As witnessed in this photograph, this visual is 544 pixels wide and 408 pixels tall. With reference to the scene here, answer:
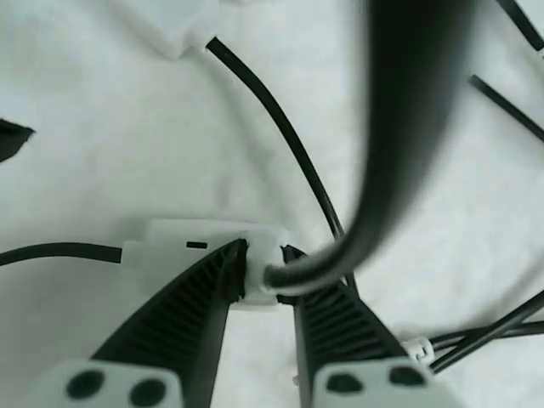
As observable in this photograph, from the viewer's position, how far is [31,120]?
4.93 inches

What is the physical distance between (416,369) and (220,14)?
120mm

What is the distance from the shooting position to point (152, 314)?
0.305 feet

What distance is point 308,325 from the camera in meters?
0.09

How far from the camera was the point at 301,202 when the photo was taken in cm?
13.2

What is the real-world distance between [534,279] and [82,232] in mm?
157

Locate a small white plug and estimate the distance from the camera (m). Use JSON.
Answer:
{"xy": [259, 279], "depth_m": 0.121}

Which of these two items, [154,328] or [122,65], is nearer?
[154,328]

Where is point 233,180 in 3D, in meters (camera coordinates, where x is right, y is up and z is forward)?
(-0.011, 0.006, 0.130)

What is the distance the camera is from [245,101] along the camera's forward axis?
0.13 meters

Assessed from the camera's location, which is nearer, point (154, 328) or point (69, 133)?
point (154, 328)

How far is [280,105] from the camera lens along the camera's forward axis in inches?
5.20

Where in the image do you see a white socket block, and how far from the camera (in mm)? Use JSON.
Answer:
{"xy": [183, 246], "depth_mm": 123}

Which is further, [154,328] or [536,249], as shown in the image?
[536,249]

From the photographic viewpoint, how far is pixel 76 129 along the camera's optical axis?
126mm

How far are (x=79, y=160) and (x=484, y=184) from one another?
13.8 cm

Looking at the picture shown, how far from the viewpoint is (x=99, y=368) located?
74 mm

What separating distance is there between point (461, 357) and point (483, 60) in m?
0.10

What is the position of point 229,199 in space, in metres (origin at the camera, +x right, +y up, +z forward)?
(-0.013, 0.000, 0.130)
